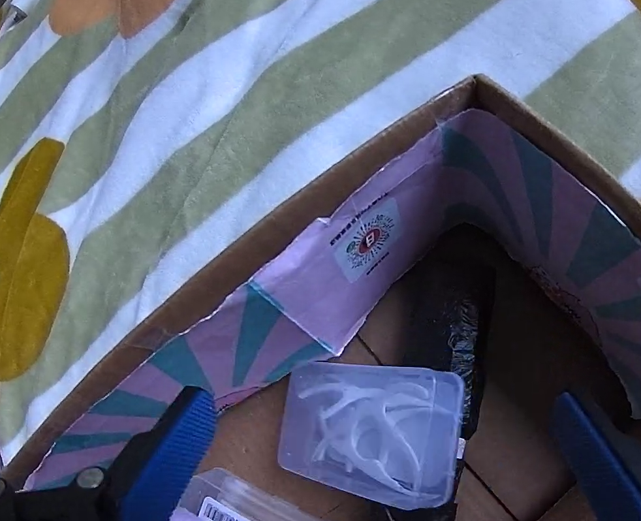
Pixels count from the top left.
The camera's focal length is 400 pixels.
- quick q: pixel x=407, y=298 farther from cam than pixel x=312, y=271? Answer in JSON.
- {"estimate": true}
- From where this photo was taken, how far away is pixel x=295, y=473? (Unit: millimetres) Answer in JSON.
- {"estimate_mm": 179}
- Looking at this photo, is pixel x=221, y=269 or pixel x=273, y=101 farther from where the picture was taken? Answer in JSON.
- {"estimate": "pixel x=273, y=101"}
